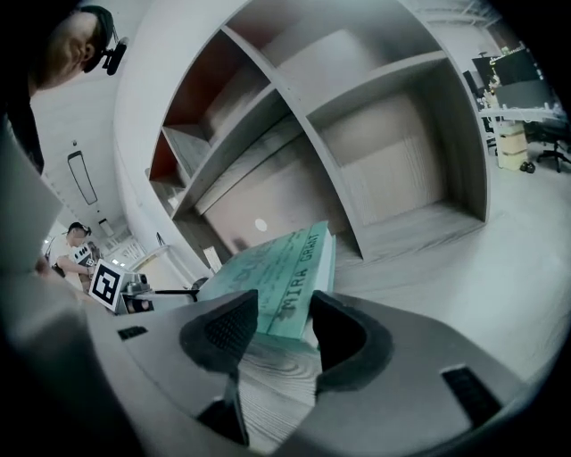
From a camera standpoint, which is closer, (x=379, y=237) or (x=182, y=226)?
(x=379, y=237)

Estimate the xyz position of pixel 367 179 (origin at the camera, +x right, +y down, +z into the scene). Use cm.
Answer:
(18.9, -11.0, 27.4)

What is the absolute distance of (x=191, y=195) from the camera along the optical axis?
387 millimetres

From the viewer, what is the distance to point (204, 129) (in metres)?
0.351

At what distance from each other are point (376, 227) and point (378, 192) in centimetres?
8.5

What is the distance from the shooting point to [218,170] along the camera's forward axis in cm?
34.8

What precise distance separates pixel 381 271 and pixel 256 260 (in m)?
0.201

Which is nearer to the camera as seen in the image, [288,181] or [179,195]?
[288,181]

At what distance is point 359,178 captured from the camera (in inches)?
10.98

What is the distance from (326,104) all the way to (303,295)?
231 millimetres

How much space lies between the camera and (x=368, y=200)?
295mm

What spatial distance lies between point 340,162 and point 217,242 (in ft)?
1.999

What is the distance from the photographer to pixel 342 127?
0.779 ft

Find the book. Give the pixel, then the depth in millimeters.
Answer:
[277,272], 130 millimeters

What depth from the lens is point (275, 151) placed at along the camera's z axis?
319mm

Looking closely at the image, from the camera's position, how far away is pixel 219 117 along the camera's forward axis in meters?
0.315

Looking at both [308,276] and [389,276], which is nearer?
[308,276]

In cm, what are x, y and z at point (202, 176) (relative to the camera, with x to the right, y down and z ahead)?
(-22.2, -13.7, 31.6)
